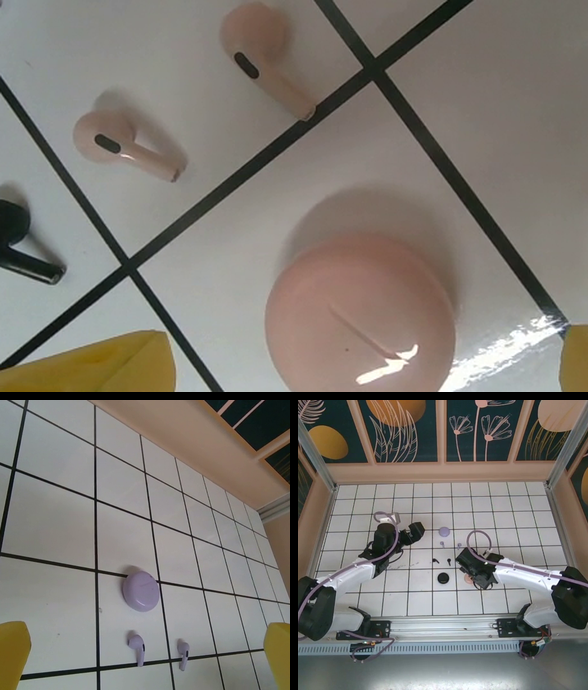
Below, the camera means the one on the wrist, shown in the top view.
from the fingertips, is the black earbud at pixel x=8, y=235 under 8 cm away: no
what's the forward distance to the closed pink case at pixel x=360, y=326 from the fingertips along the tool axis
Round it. about 4 cm
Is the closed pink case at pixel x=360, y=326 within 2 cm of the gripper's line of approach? no
